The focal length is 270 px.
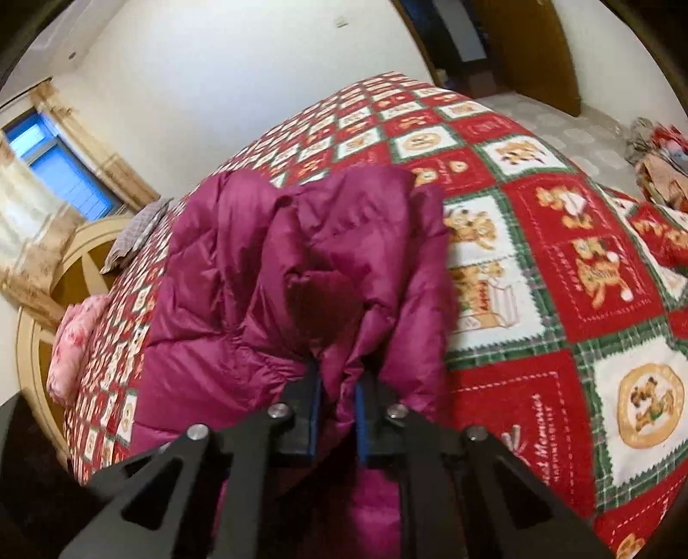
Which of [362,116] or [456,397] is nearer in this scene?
[456,397]

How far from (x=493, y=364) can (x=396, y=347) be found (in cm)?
5.3

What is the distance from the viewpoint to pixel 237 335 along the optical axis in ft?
0.476

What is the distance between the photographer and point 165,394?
0.131 metres

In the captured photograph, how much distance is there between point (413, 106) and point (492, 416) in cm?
48.2

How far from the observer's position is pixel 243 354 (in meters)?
0.139

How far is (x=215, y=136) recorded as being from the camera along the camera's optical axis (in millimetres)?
1623

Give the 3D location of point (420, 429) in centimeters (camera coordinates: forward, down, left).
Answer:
(6.8, 4.0, -2.5)

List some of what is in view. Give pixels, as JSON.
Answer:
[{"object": "floor", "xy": [599, 149]}, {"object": "round wooden headboard", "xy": [28, 352]}, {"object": "jacket", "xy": [301, 241]}]

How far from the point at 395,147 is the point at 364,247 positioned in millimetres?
242

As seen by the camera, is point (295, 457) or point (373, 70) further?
point (373, 70)

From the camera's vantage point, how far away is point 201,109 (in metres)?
1.422

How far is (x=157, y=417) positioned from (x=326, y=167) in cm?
36.5

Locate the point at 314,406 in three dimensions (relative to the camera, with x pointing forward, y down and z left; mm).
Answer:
(83, 37, 7)

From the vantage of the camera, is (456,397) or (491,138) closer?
(456,397)

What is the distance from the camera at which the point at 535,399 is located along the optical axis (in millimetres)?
90

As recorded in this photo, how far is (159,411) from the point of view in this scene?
12.8 cm

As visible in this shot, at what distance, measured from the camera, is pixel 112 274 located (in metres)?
1.225
